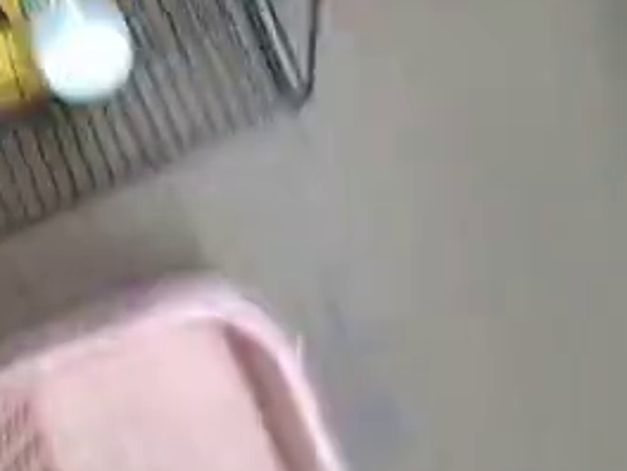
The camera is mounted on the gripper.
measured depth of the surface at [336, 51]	63.8 centimeters
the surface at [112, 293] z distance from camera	62.4 centimeters
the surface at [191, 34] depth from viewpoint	62.2 centimeters
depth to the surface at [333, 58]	63.8 centimeters
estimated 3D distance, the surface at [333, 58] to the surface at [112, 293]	22.2 centimeters
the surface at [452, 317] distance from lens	66.0 centimeters
